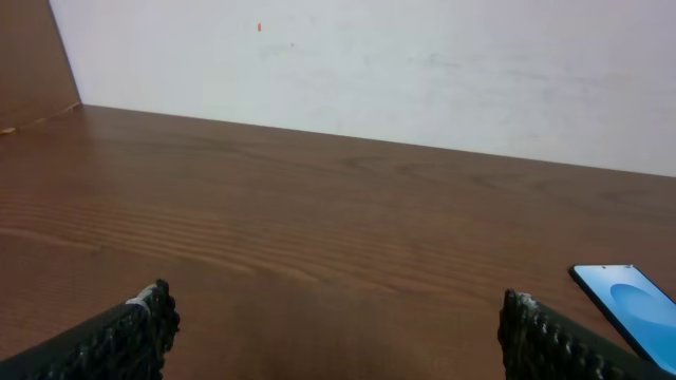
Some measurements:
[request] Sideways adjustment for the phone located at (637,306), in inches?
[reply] Right by 11.0 inches
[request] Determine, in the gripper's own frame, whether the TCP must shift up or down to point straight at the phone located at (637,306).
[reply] Down
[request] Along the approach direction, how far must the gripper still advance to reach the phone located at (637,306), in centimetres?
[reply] About 16.8 centimetres
